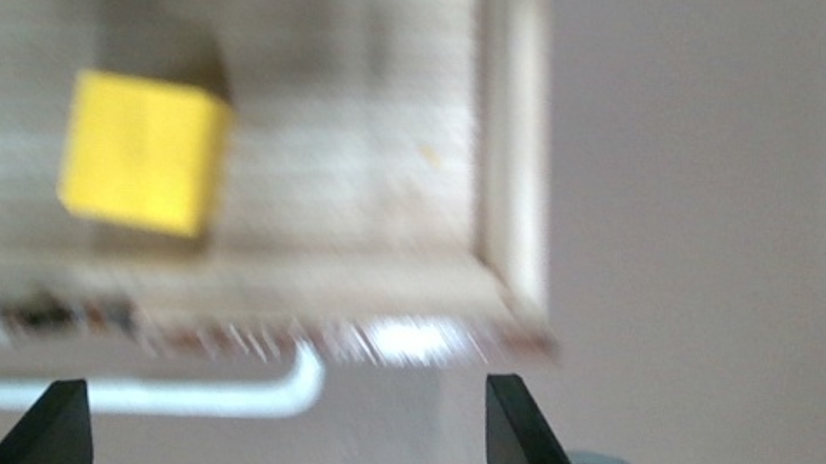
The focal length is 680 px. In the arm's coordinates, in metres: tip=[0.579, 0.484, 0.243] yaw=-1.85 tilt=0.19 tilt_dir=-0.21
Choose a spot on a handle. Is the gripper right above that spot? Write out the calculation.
Handle: at (233, 405)
Going straight down, the gripper lands at: (302, 335)
Gap right in the image ≈ -0.029 m
Gap up in the image ≈ -0.035 m
Image right, in the arm's axes = (cos(yaw), sin(yaw)) = (cos(-1.85), sin(-1.85)) = (-0.276, -0.961)
Image up, in the arm's axes = (-sin(yaw), cos(yaw)) = (0.961, -0.276)
Move = gap right · image right + gap up · image up = -0.029 · (-0.276, -0.961) + (-0.035) · (0.961, -0.276) = (-0.026, 0.038) m
New position = tip + move = (0.579, 0.484) + (-0.026, 0.038) = (0.553, 0.522) m
Distance to move = √((-0.026)² + 0.038²) = 0.046 m
Lined up (within 0.02 m)? 0.046 ≥ 0.02, so no
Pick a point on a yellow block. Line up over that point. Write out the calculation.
Yellow block: at (145, 145)
Going straight down, the gripper lands at: (302, 335)
Gap right in the image ≈ -0.055 m
Gap up in the image ≈ 0.065 m
Image right, in the arm's axes = (cos(yaw), sin(yaw)) = (cos(-1.85), sin(-1.85)) = (-0.276, -0.961)
Image up, in the arm's axes = (-sin(yaw), cos(yaw)) = (0.961, -0.276)
Move = gap right · image right + gap up · image up = -0.055 · (-0.276, -0.961) + 0.065 · (0.961, -0.276) = (0.078, 0.035) m
New position = tip + move = (0.579, 0.484) + (0.078, 0.035) = (0.657, 0.519) m
Distance to move = √(0.078² + 0.035²) = 0.085 m
Lined up already (within 0.02 m)? 0.085 ≥ 0.02, so no
